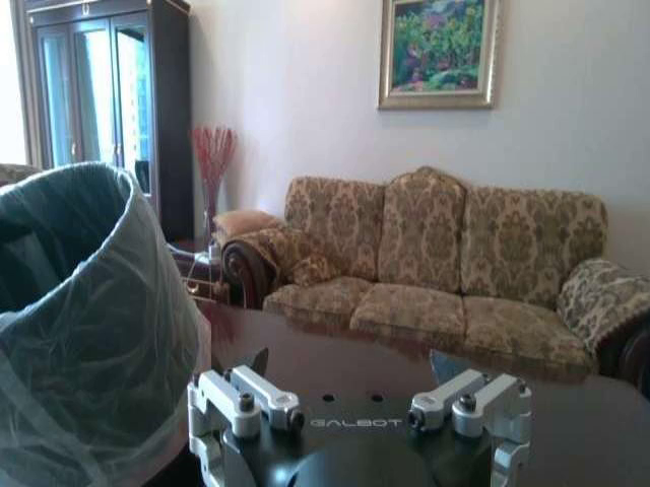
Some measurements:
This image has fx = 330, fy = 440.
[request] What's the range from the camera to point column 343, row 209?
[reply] 2.39 m
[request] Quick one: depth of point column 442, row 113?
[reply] 2.40 m
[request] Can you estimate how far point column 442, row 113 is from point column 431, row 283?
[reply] 0.95 m
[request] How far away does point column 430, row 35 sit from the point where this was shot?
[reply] 2.35 m
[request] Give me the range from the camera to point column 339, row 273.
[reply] 2.36 m
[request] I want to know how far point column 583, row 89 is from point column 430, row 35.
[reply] 1.01 m
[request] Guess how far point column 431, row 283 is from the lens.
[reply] 2.17 m
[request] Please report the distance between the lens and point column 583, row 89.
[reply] 2.09 m
